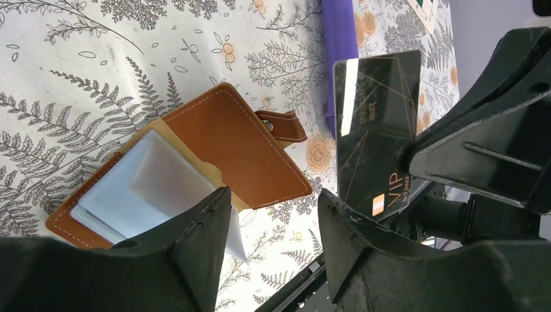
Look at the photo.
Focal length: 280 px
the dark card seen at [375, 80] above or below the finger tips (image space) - above
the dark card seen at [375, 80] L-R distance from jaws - right by 5 cm
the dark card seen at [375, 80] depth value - 12 cm
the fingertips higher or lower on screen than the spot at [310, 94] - lower
